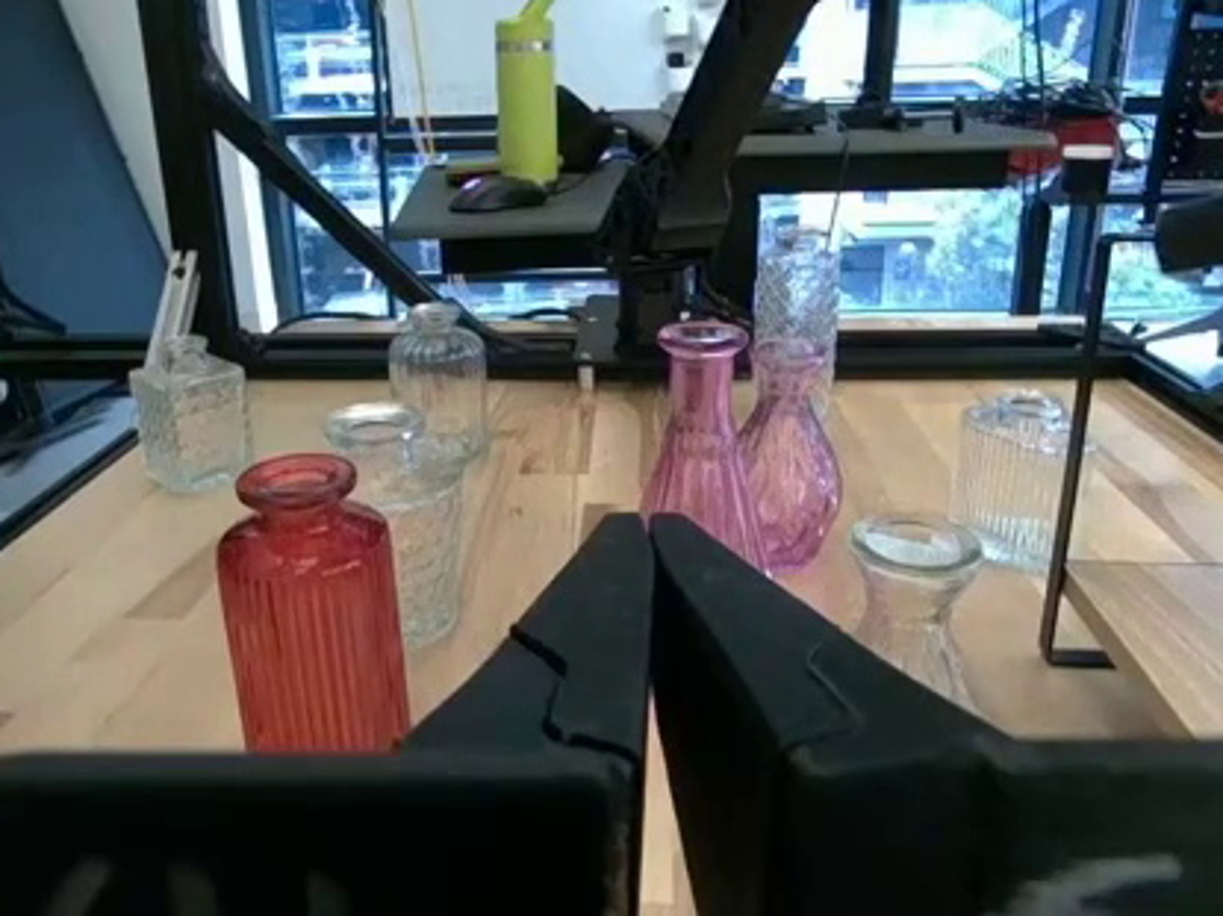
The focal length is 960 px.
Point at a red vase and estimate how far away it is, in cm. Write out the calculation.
Location: (302, 558)
Opposite edges: (226, 615), (392, 596)
Apparent span = sqrt((392 - 226)**2 + (615 - 596)**2) = 167 px
Real span ~ 4.8 cm
Distance from the camera = focal length * real span / apparent span = 960 * 4.8 / 167 = 27.6 cm
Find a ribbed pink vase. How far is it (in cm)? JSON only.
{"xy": [696, 487], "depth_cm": 38.4}
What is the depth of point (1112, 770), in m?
0.04
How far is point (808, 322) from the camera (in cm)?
46.2
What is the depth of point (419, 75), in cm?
321.3
